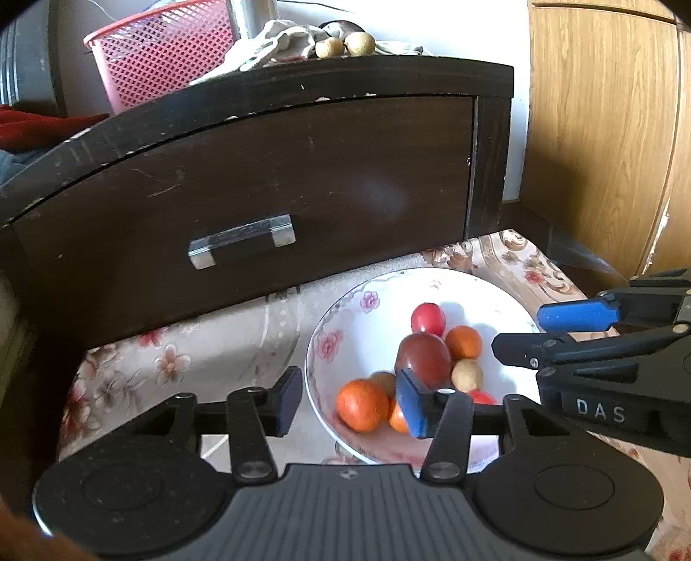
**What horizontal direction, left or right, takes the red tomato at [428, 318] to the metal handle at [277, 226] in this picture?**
left

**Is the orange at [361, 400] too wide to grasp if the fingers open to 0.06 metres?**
no

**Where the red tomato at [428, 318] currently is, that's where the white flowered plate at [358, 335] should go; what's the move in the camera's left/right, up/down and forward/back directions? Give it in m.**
right 0.055; up 0.016; back 0.023

